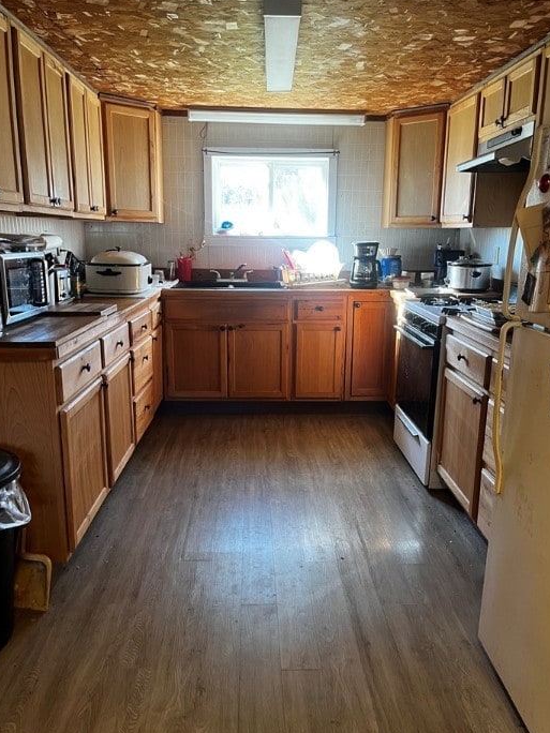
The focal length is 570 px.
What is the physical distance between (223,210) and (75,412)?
2.82 meters

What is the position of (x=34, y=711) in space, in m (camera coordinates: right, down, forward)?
(-0.65, 0.94, 1.53)

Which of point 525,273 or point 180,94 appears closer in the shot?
point 525,273

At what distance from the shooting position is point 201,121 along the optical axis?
4.33m

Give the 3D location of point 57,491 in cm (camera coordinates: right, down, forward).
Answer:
(-79, 45, 205)

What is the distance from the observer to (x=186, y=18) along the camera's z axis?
2499mm

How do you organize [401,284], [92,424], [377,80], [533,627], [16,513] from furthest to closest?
[401,284] → [377,80] → [92,424] → [16,513] → [533,627]

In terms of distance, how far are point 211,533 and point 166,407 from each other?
186 cm

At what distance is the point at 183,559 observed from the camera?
2.28 m

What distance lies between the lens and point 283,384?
4111 mm

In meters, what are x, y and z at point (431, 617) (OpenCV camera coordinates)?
(0.54, 0.87, 1.93)

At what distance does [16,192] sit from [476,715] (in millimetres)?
2583

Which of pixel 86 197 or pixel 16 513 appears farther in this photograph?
pixel 86 197

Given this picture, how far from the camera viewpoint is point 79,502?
2.22 meters

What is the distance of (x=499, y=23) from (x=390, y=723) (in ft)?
8.88

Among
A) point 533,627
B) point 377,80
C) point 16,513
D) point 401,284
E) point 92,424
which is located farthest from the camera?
point 401,284

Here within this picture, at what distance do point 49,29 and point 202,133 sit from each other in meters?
1.81

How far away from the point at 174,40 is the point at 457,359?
203 cm

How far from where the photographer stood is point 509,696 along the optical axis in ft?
5.07

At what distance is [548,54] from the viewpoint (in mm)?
2596

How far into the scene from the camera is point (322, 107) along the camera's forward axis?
4.17 metres

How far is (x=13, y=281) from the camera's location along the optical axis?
2.30 m

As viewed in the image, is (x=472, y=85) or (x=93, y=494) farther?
(x=472, y=85)
